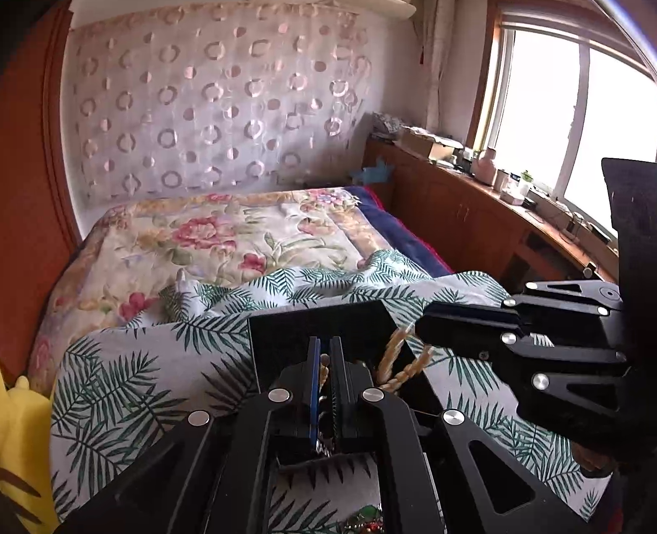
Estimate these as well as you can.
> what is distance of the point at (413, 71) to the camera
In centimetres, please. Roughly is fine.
170 centimetres.
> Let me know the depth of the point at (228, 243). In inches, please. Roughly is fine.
35 inches.
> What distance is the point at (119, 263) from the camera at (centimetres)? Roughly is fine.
67 centimetres.
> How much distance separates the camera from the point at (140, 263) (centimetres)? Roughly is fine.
71 centimetres.
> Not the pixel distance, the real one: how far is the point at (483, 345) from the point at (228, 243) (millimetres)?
904 millimetres.
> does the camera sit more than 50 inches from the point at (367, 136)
Yep.
